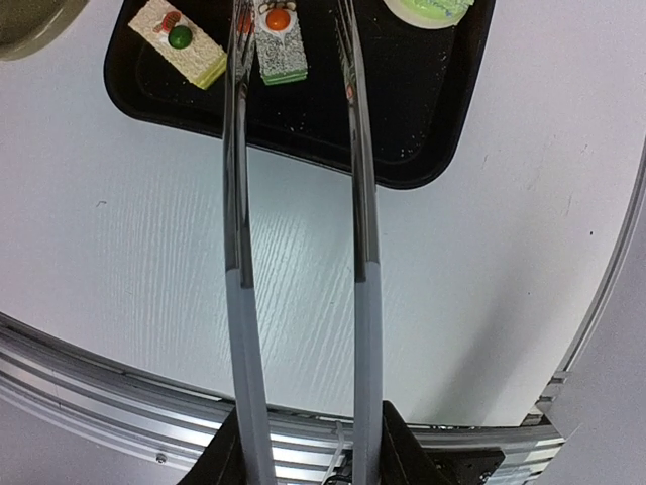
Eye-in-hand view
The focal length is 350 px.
**In terms of distance to the camera, which is greater: point (281, 264) or point (187, 63)? Reply in plain English.**
Point (281, 264) is more distant.

**How far is point (187, 63) located from point (281, 264) (cm)? Reply in plain English.**
Around 15.1 cm.

**Is point (469, 86) set back farther from the camera than point (600, 179)? Return a boolean.**
false

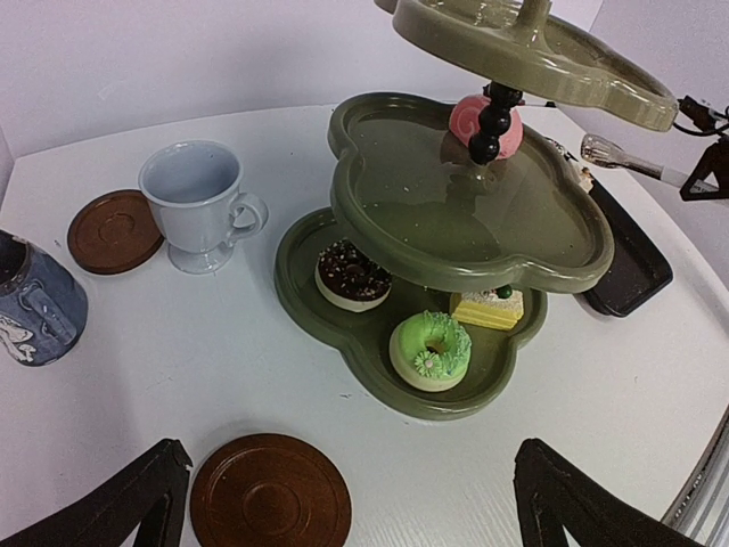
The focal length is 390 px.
**In terms of distance to the camera, which is greater: point (230, 494) or point (60, 241)? Reply in plain English.**
Point (60, 241) is more distant.

**How far is point (230, 494) located from point (59, 48) (cm)? Reply in plain English.**
Around 52.8 cm.

**Is point (532, 459) set back farther from the camera than point (59, 48)? Return a boolean.**
false

